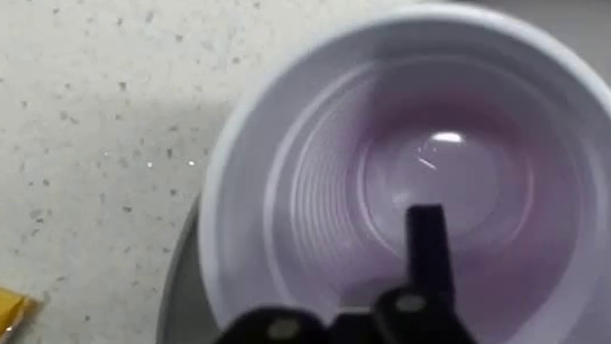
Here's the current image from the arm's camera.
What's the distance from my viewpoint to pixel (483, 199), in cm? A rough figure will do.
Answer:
21 cm
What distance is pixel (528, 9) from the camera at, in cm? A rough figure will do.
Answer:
28 cm
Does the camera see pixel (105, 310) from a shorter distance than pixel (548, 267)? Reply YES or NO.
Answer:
NO
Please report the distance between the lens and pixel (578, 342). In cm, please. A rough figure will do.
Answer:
18 cm
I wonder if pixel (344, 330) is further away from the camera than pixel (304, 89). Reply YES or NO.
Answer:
NO
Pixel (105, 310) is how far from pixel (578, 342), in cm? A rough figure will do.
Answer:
18 cm
